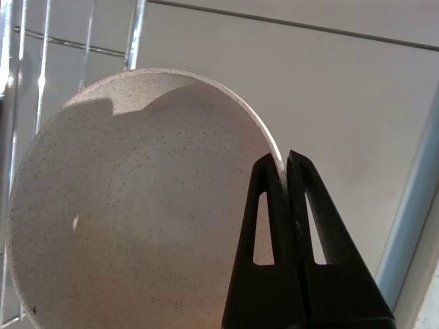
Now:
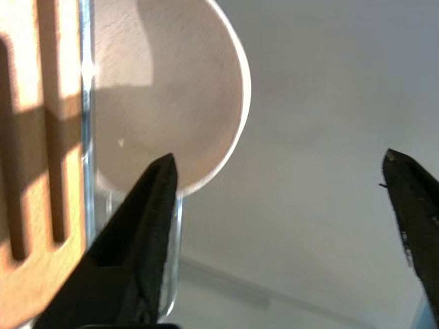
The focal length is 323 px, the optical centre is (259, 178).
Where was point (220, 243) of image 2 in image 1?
hidden
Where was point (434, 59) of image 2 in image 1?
[362, 116]
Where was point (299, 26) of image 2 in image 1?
[241, 73]
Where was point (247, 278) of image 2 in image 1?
hidden
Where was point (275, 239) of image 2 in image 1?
hidden
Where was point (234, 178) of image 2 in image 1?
hidden
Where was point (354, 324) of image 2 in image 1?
out of view
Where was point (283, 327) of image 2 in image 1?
out of view
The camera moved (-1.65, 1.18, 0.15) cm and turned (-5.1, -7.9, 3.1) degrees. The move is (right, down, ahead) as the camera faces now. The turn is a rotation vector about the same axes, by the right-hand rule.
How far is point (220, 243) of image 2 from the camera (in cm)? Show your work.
Match in image 1: hidden, so can't triangulate
Depth by eye ~ 33.1 cm
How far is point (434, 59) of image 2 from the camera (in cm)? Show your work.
Match in image 1: (362, 116)
Lens distortion: small
With the camera's turn undone = (362, 116) rotated by (5.1, 7.9, -3.1) degrees = (412, 74)
Disparity in x = 412 - 434 = -22 px
Pixels from centre = 412 - 259 = 153 px
Depth = (focal length * move right - pixels from centre * move ahead) / disparity = (323 * (-1.65) - 153 * 0.15) / (-22) = (-532.95 - 22.95) / (-22) = -555.9 / (-22) = 25.3 cm
